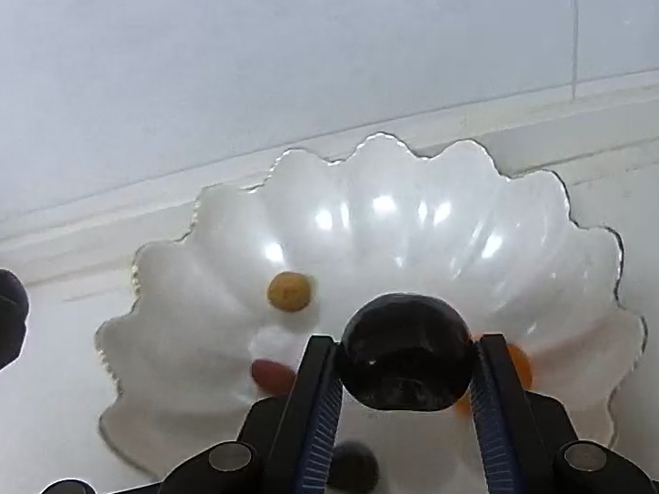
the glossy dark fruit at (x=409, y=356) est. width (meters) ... 0.028
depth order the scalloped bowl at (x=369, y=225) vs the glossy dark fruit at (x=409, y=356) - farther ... scalloped bowl
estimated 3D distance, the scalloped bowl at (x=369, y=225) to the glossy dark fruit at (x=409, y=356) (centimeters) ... 27.1
